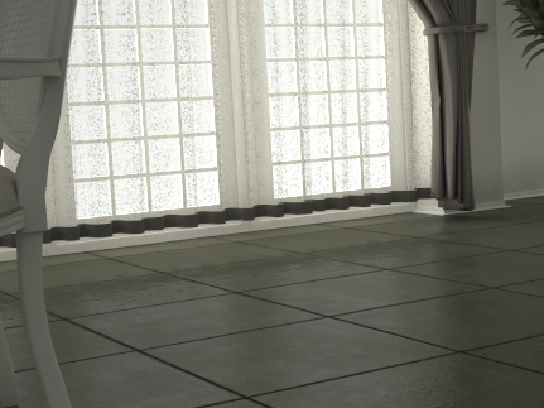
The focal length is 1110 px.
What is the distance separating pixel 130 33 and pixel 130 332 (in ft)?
6.19

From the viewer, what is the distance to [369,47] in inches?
213

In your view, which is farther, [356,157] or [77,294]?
[356,157]

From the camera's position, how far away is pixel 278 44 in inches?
204

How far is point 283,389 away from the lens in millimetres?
2457

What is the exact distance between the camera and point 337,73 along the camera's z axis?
5240mm

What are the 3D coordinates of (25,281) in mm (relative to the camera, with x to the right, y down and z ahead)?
(-452, 141, 2103)

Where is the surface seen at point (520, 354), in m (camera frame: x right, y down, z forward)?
(0.59, 0.36, 2.63)

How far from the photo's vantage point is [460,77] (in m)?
5.28

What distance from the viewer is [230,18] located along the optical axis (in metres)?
5.03

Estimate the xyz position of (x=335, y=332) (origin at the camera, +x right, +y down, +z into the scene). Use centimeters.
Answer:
(17, 35, 301)

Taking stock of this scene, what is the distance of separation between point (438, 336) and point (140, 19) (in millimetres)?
2458

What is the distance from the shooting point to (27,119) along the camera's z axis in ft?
7.45

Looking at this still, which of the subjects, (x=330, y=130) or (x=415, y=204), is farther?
(x=415, y=204)

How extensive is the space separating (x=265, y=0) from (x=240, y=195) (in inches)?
34.9

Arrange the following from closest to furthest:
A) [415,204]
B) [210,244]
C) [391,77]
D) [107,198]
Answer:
[107,198] < [210,244] < [391,77] < [415,204]

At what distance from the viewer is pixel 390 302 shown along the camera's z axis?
11.1 ft

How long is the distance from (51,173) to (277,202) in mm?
1004

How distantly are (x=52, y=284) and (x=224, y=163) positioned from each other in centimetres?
118

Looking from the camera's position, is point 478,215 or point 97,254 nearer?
point 97,254

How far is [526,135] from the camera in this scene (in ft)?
20.8

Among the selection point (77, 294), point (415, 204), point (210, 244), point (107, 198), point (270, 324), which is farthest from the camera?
point (415, 204)

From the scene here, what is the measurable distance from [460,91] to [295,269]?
5.20ft
